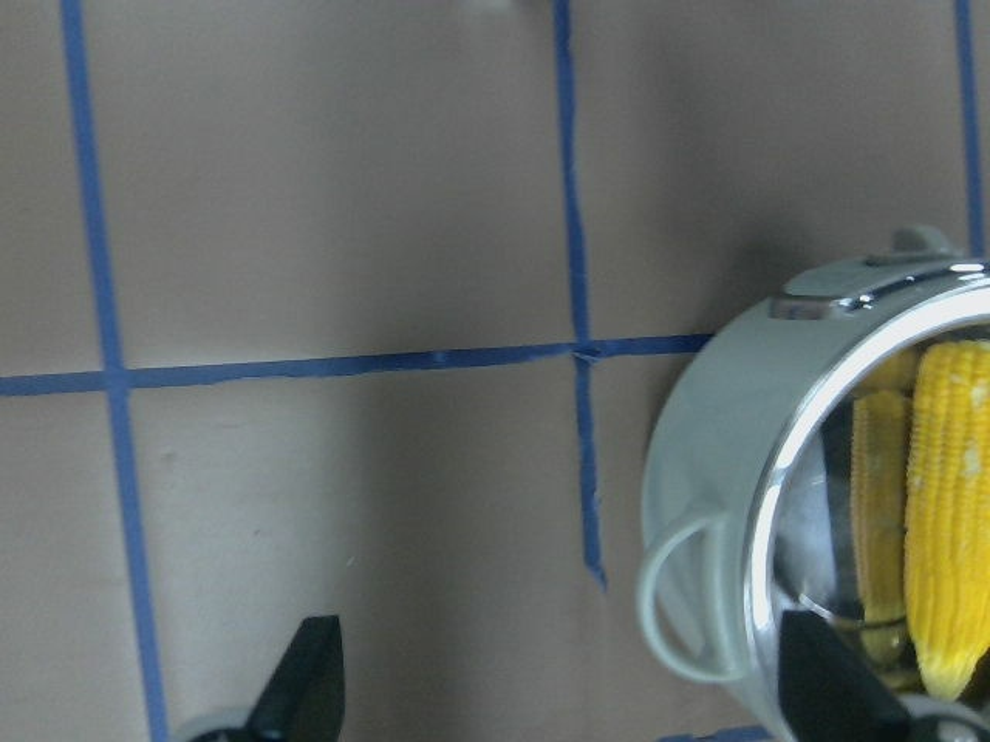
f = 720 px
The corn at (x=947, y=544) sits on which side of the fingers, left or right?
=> right
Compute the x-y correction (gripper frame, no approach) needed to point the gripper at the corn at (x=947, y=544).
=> right: 20.1 centimeters, down: 4.5 centimeters
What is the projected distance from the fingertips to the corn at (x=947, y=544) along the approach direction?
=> ~18.0 centimeters
